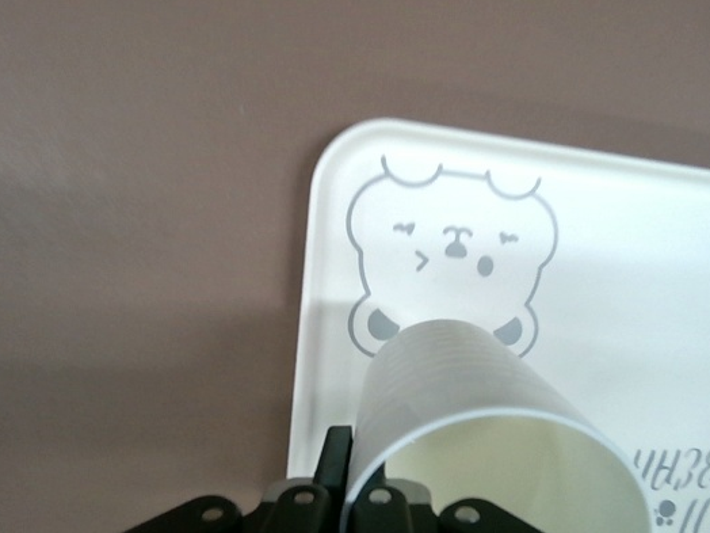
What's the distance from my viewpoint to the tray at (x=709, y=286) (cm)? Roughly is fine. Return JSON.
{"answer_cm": 27}
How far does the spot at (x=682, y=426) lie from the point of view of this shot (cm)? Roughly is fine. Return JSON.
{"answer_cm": 27}
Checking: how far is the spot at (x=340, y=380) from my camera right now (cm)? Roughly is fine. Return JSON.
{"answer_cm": 23}
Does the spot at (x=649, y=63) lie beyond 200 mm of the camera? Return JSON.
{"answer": true}
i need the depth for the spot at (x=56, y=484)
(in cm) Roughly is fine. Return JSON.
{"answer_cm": 22}
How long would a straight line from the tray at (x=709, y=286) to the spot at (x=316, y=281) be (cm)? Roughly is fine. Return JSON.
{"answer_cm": 21}
